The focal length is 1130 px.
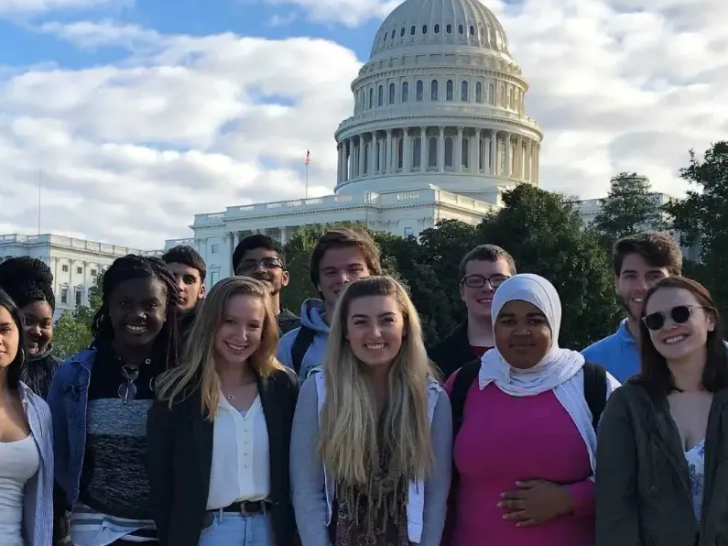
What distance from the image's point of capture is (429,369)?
15.2ft

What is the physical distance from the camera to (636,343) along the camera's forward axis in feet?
19.4

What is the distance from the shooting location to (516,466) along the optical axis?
432cm

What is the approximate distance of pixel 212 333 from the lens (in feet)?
14.9

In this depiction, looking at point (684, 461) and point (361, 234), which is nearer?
point (684, 461)

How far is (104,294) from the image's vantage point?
495 centimetres

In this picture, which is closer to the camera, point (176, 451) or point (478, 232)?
point (176, 451)

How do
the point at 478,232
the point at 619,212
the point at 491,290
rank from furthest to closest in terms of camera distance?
the point at 619,212, the point at 478,232, the point at 491,290

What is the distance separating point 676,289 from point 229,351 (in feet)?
5.83

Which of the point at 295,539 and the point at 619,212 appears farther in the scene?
the point at 619,212

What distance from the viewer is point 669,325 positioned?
176 inches

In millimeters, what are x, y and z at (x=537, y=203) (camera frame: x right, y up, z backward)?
(6313, 2540, -42038)

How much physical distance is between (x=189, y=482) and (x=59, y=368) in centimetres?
93

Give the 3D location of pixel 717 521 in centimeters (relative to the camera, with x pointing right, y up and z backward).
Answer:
(128, -91, -425)

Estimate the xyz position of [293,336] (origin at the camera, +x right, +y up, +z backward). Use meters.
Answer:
(-0.38, -0.34, -6.09)

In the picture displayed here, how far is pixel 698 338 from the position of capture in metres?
4.48

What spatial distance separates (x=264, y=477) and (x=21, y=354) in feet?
3.89

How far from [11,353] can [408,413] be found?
1621 millimetres

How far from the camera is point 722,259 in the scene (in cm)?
2836

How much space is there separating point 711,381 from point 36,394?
109 inches

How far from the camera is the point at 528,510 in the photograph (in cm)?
425

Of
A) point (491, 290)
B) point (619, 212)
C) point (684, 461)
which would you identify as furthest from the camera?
point (619, 212)

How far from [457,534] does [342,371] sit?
0.78m
